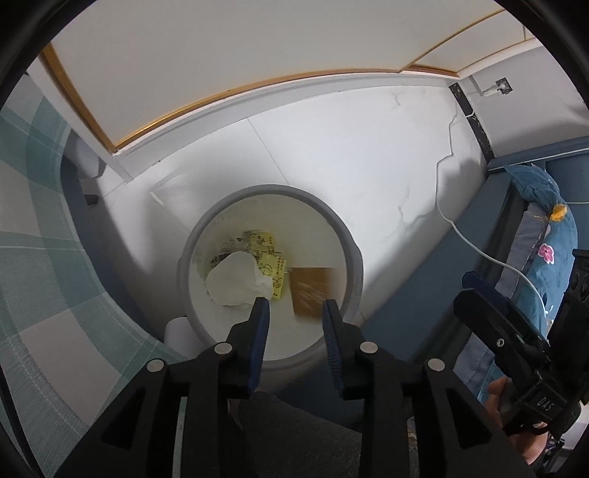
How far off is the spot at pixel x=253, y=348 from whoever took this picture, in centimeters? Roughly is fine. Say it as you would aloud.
Eight centimetres.
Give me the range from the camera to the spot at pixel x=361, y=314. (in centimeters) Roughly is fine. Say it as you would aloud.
Fifty-three centimetres.
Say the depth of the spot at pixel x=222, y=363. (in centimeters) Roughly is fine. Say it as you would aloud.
Seven centimetres.
